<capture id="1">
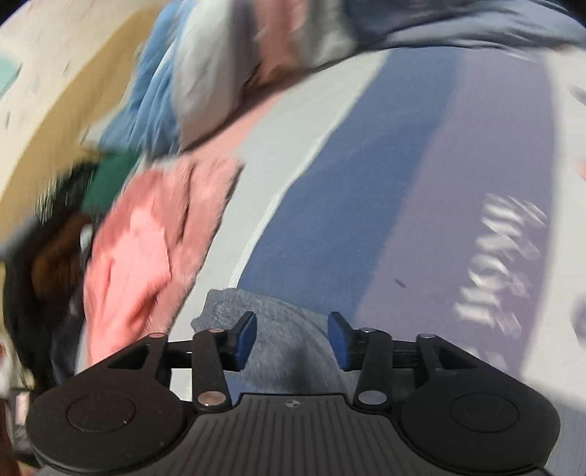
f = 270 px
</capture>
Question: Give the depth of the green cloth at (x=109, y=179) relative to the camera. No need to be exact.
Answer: It's 71 centimetres away.

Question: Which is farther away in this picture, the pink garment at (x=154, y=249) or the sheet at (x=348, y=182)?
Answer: The pink garment.

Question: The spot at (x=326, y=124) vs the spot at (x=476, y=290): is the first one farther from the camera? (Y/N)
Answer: Y

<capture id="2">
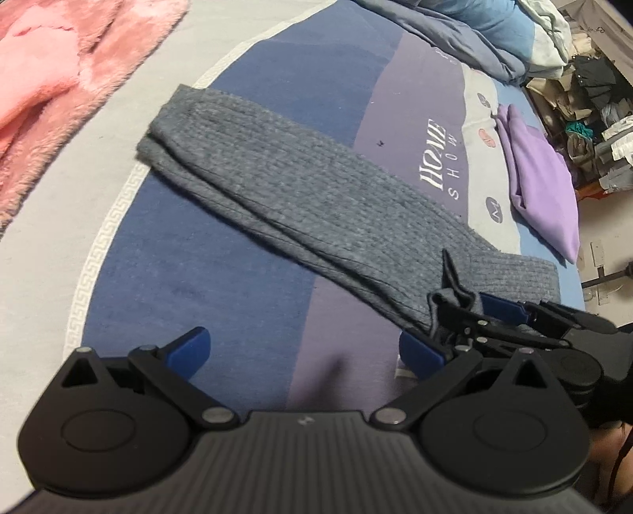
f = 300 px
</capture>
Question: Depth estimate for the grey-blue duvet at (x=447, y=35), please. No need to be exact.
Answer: Close to 43 centimetres.

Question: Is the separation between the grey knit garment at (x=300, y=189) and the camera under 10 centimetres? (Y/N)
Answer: N

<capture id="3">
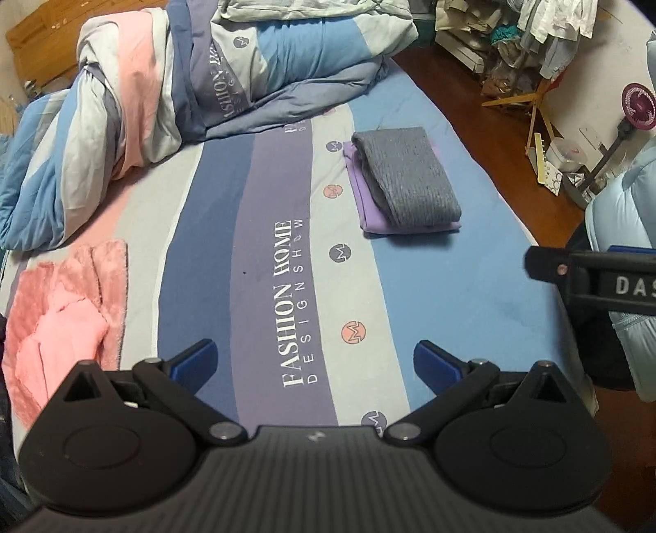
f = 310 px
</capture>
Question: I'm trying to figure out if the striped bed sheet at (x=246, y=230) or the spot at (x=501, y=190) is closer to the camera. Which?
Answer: The striped bed sheet at (x=246, y=230) is the nearer one.

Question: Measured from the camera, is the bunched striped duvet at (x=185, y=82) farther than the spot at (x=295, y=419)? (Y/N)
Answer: Y

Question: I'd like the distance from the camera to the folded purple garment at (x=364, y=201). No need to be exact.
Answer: 57 centimetres from the camera.

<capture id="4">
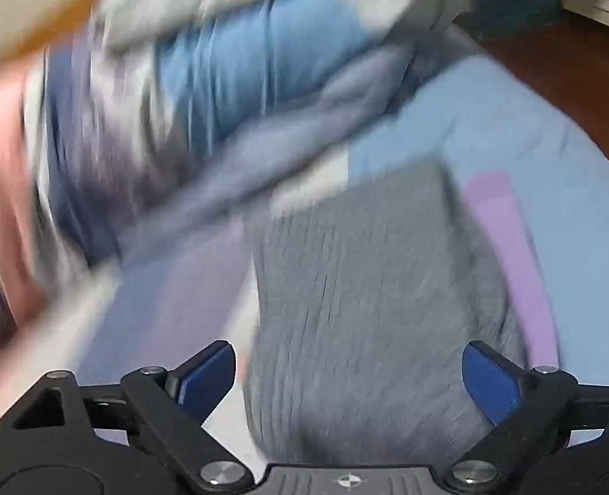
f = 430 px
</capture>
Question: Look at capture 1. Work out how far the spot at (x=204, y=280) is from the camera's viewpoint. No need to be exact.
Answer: That's 34 centimetres.

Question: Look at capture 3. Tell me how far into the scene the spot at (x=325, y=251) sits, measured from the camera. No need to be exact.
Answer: Maybe 57 centimetres.

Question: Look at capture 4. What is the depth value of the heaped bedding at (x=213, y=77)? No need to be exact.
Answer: About 54 centimetres from the camera.

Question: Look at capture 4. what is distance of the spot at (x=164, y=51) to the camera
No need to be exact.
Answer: That's 54 centimetres.

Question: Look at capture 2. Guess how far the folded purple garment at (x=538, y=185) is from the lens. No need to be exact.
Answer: About 33 centimetres.

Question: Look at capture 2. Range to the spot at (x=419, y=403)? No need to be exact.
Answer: I'd estimate 6 centimetres.

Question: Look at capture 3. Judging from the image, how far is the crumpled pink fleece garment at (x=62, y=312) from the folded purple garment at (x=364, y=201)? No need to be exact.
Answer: About 67 centimetres, straight-line.

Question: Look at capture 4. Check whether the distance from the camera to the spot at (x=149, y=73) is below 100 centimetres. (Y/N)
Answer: Y

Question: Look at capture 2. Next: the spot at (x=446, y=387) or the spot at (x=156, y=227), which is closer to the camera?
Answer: The nearer one is the spot at (x=446, y=387).

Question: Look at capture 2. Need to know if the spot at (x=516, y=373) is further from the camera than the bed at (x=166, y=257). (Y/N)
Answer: N

